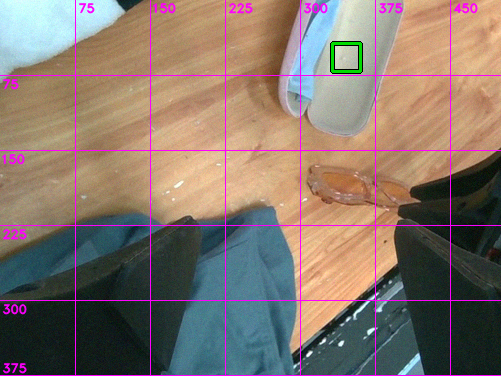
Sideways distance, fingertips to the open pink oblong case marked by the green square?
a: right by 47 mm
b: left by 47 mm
a
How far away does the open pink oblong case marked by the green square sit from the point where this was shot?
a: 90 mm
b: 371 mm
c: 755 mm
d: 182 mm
b
